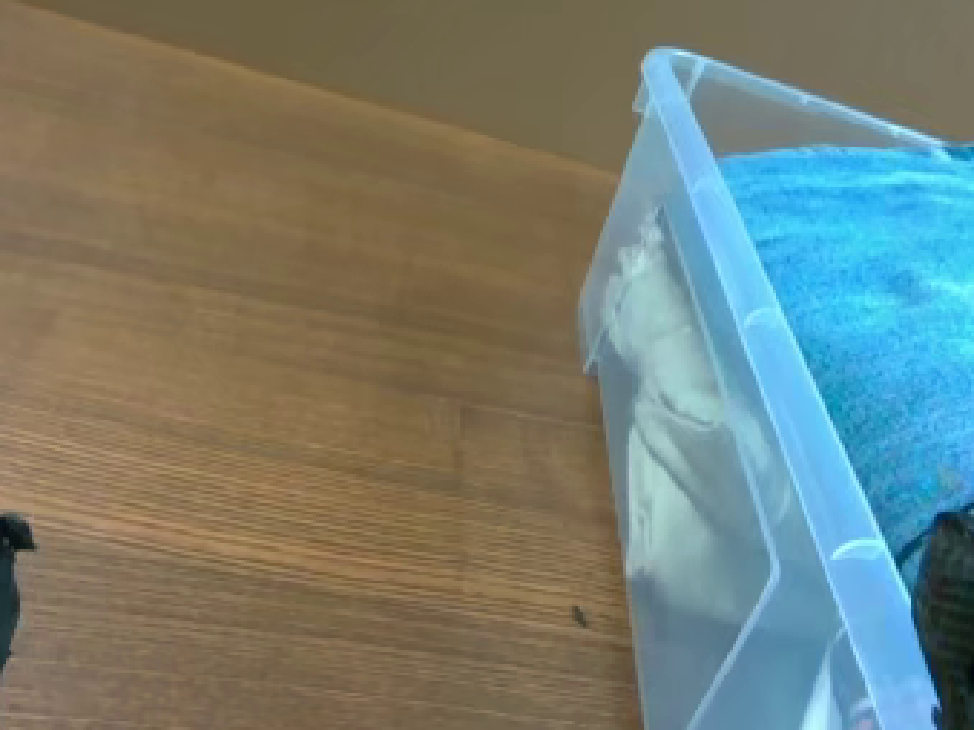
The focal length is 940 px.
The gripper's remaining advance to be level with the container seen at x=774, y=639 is 3.1in.
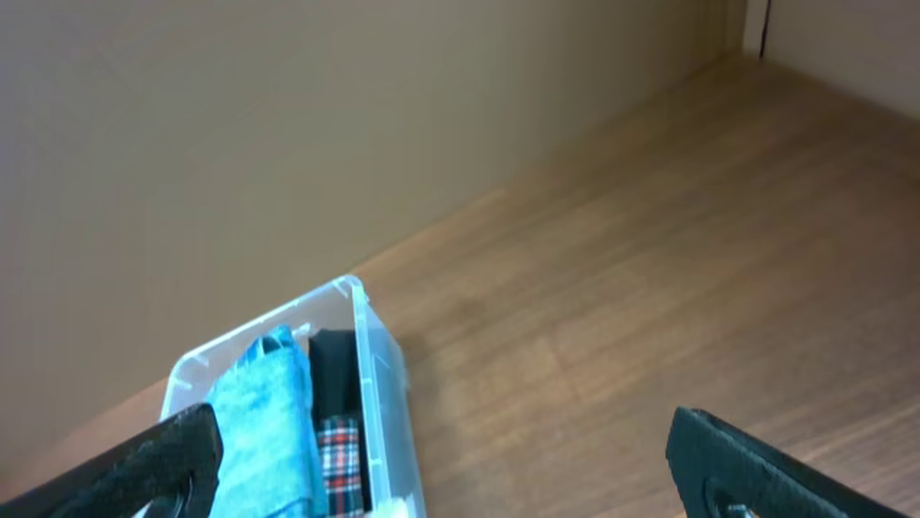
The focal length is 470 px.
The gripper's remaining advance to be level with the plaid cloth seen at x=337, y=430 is 10.1in.
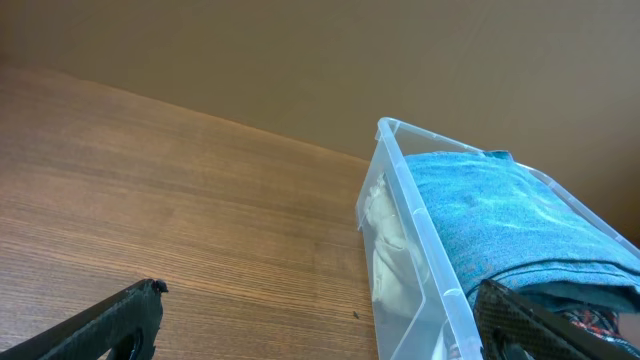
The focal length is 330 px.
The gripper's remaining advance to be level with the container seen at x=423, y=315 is 3.2in.
